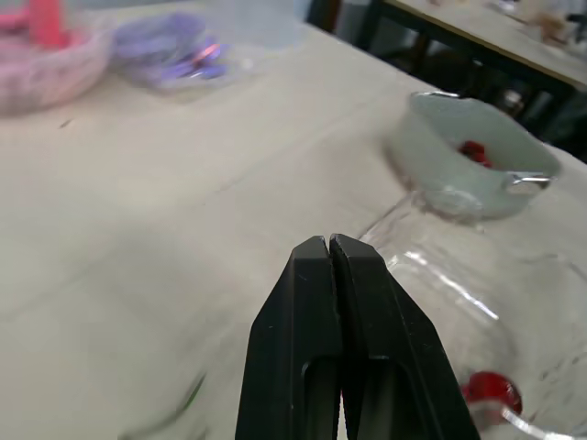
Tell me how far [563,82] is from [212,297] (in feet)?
3.96

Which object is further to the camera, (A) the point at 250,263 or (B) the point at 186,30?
(B) the point at 186,30

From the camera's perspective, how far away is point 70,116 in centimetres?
34.7

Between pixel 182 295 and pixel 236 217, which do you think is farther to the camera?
pixel 236 217

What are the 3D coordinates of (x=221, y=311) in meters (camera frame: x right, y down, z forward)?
(-0.049, 0.061, 0.240)

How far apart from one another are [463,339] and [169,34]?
1.469 ft

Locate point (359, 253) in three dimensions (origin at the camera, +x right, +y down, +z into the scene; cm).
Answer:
(1.4, 0.7, 7.9)

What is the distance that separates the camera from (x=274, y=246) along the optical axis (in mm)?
296

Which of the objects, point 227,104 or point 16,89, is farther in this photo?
point 227,104

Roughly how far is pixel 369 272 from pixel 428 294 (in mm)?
258

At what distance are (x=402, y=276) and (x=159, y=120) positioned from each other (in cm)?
29.1

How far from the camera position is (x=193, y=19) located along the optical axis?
465 millimetres

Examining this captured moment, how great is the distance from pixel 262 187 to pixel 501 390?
0.25 meters

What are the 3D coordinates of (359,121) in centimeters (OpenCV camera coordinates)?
(9.0, -13.7, 50.4)

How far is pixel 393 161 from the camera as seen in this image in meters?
0.45

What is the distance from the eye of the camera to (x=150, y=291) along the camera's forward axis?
236 millimetres

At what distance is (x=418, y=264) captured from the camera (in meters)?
0.33

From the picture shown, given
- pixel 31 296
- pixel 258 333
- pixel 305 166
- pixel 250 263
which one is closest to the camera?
pixel 258 333

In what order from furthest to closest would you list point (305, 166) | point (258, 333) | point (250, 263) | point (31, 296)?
point (305, 166) → point (250, 263) → point (31, 296) → point (258, 333)

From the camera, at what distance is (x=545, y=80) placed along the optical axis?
103.8cm

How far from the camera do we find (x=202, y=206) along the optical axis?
30.7cm

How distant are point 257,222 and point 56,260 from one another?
14.8cm

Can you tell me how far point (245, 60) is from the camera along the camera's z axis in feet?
1.77
